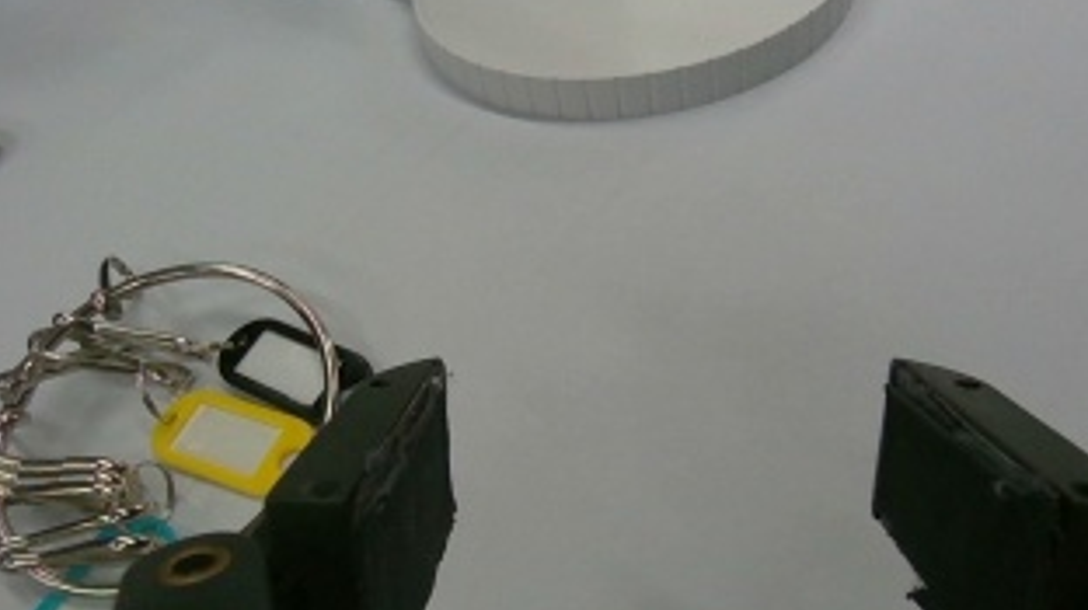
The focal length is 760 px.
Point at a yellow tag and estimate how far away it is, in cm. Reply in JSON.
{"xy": [228, 440], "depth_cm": 19.2}
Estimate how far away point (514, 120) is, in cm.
25.8
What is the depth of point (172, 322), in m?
0.224
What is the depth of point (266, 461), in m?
0.187
